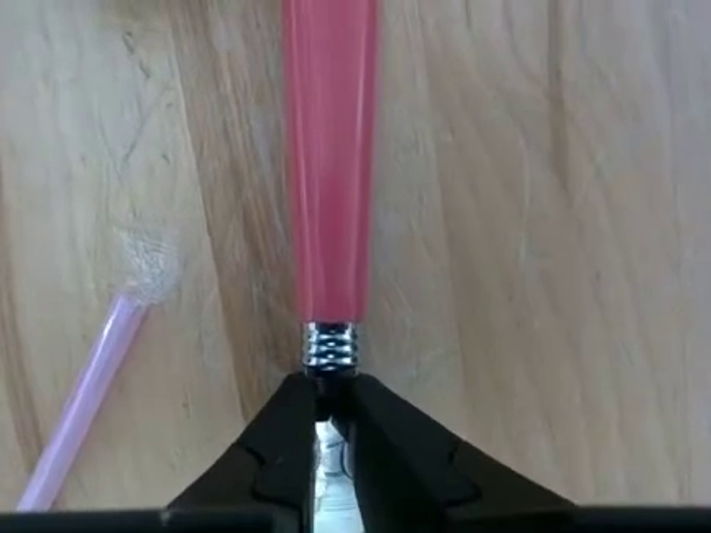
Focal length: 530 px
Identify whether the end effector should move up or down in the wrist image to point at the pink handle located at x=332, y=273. Up
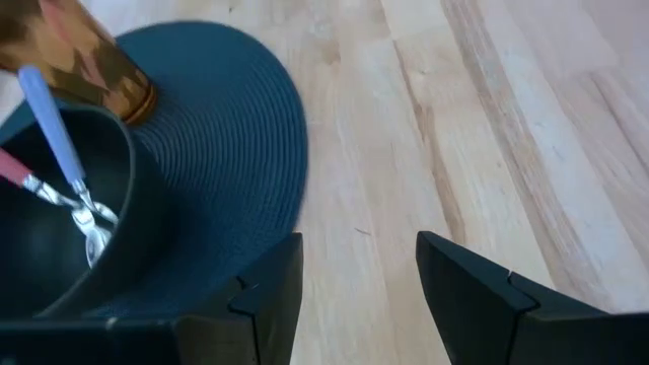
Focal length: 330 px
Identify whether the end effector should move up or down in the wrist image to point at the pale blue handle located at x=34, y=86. Up
